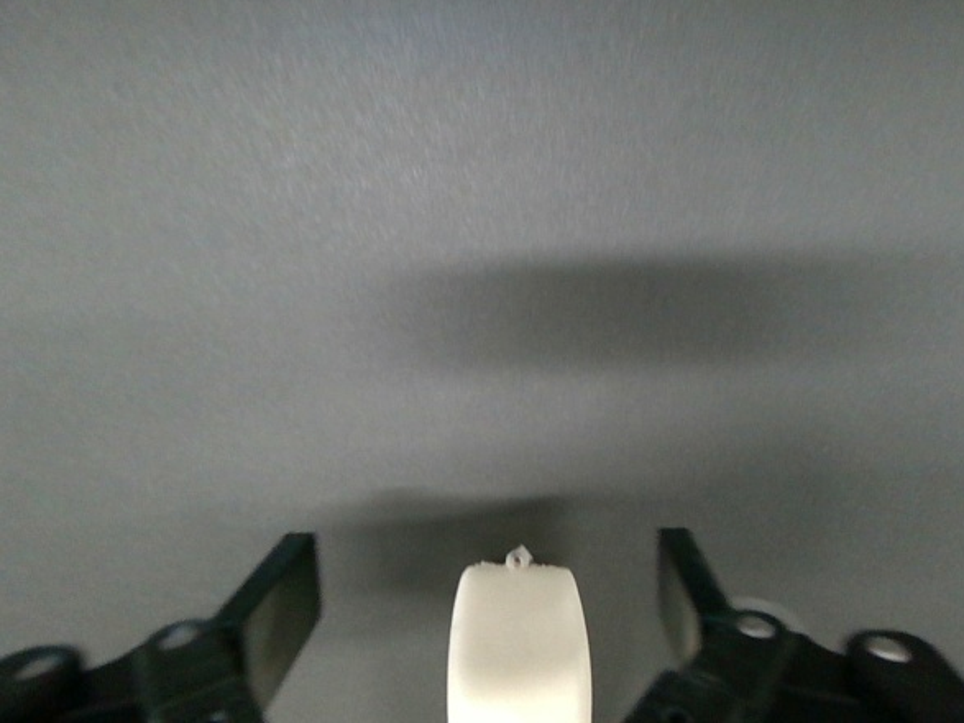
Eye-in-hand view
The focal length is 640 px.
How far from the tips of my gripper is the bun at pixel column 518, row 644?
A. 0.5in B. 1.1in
B
